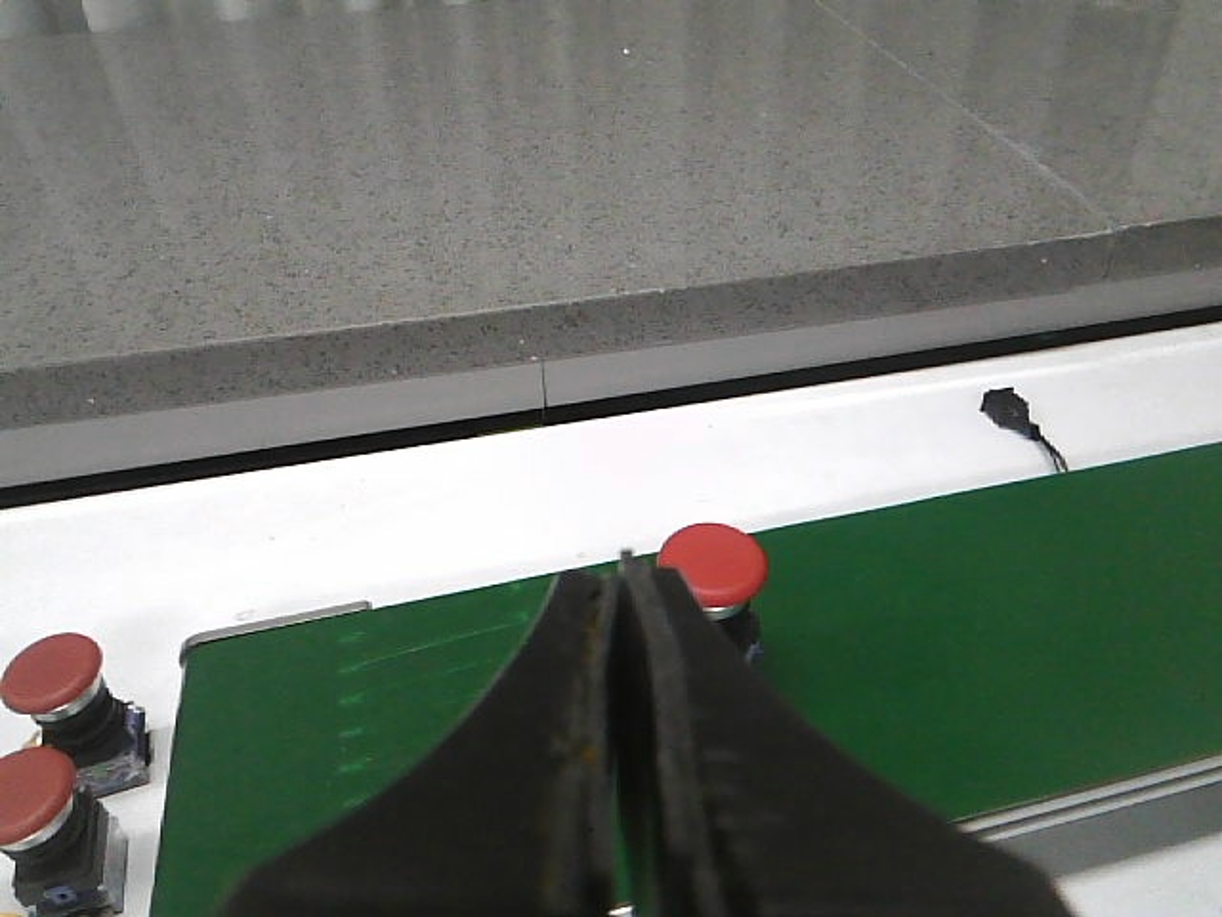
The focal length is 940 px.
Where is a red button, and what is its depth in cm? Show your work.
Pixel: (711, 572)
Edge pixels: (683, 528), (752, 597)
Size in the image = sqrt((752 - 683)^2 + (597 - 528)^2) = 98 px
Physical size ≈ 3.8 cm
Depth = focal length * physical size / size in the image = 940 * 3.8 / 98 = 36.4 cm
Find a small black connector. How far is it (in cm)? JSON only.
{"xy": [1007, 405], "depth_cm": 60.8}
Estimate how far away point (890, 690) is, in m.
0.376
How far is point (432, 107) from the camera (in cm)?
79.6
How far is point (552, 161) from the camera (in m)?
0.711
